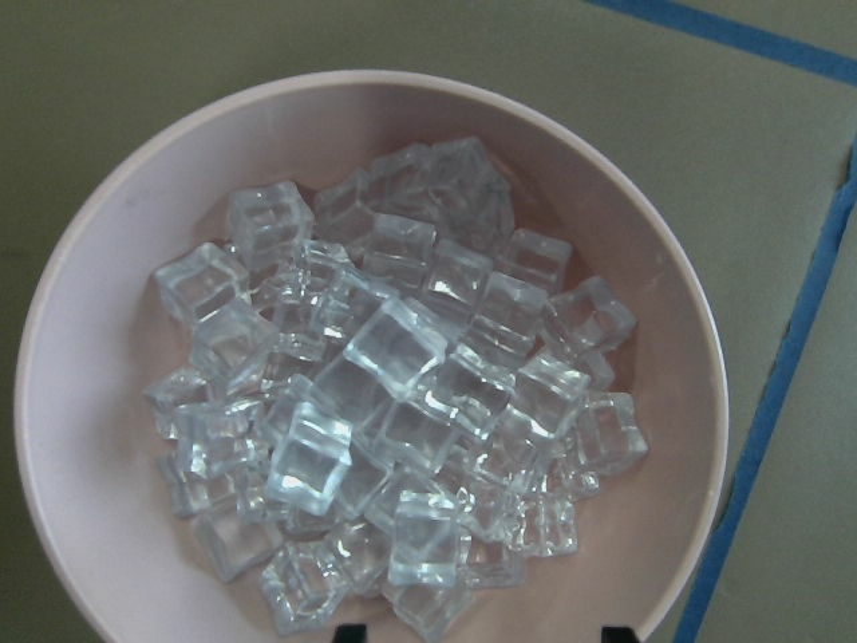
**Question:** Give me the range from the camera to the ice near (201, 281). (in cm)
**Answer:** 21.8cm

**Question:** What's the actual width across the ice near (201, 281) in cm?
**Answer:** 3.0cm

